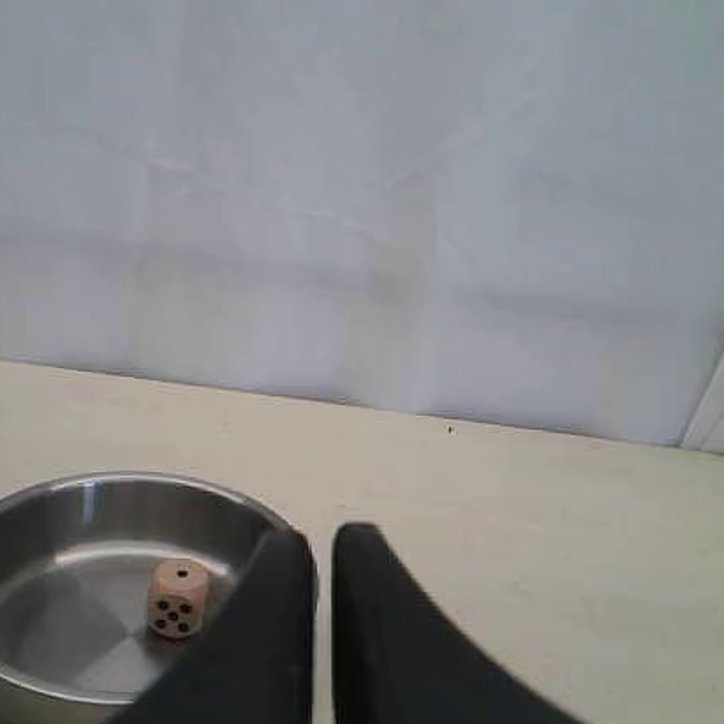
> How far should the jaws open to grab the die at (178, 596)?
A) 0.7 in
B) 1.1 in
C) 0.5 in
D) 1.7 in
B)
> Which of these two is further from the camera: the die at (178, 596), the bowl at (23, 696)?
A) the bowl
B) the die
B)
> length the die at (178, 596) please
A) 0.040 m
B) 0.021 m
A)
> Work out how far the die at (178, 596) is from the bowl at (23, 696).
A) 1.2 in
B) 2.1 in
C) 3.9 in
C)
